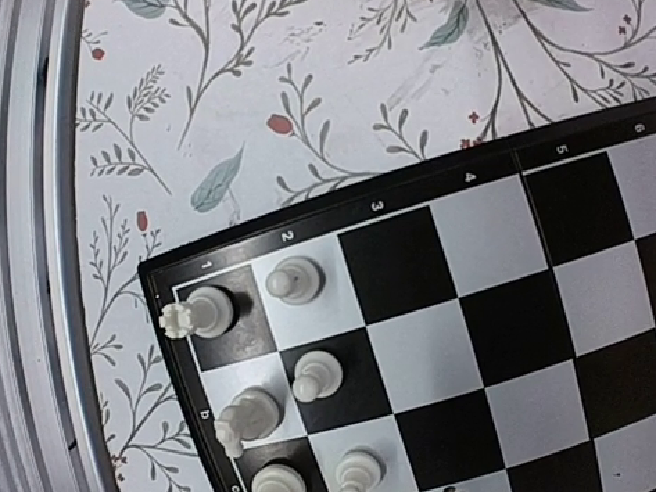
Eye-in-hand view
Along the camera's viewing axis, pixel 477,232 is 146 millimetres out.
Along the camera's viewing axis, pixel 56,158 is 199 millimetres out.
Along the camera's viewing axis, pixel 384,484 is 150 millimetres out.
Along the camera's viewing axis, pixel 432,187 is 150 millimetres out.
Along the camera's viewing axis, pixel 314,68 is 175 millimetres out.
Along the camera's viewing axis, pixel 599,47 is 153 millimetres out.
